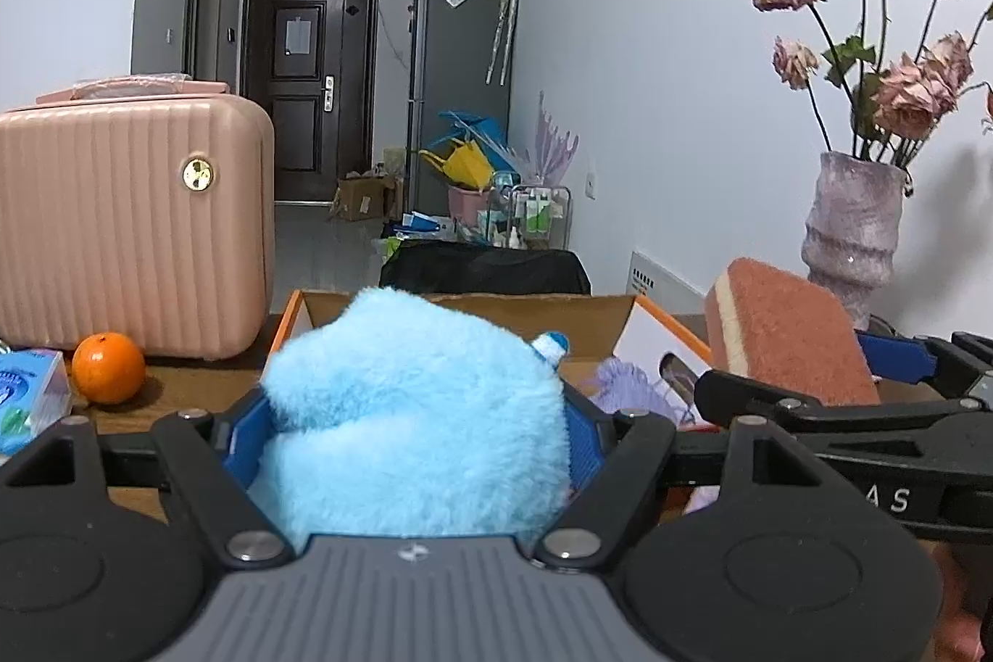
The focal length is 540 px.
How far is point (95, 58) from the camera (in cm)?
222.8
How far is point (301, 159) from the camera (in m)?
4.681
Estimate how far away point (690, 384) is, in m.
0.388
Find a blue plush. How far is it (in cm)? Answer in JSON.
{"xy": [417, 419], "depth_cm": 11.7}
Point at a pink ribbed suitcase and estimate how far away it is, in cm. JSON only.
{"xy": [122, 203], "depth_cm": 40.4}
